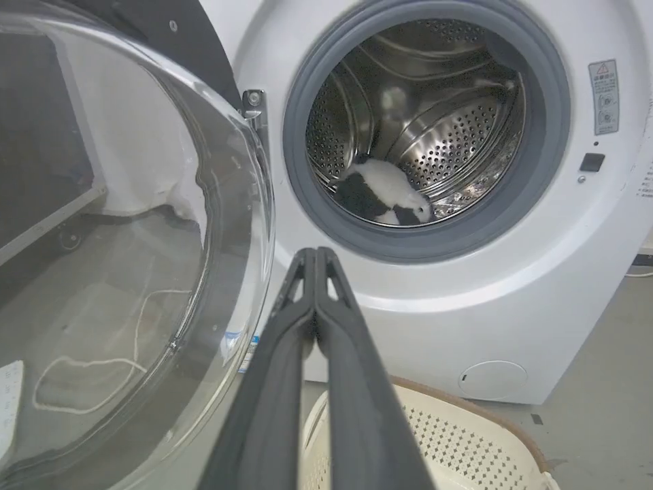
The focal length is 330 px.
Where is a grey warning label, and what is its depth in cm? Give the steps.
Pixel: (602, 70)
Endpoints: (602, 61), (608, 133)
Span in pixels = sqrt((608 - 602)**2 + (133 - 61)**2) = 72 px
Actual span ~ 8.0 cm
Distance = focal length * actual span / span in pixels = 330 * 8.0 / 72 = 36.7 cm
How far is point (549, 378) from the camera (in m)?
0.560
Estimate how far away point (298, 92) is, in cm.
39.3
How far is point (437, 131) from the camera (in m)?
0.723
